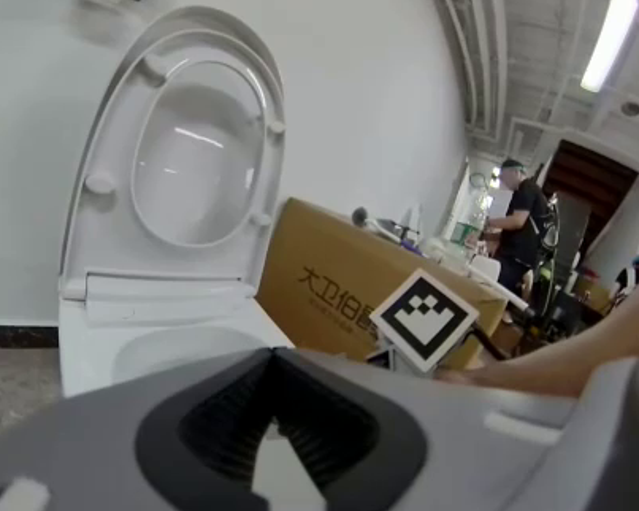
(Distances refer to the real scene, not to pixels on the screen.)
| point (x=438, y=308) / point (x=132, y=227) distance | 39 cm |
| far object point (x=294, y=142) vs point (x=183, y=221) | point (x=294, y=142) |
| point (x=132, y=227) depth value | 28 cm |
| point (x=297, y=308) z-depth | 87 cm |
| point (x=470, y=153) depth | 357 cm |
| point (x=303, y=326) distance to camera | 86 cm |
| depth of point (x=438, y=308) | 19 cm |
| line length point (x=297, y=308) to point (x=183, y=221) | 57 cm |
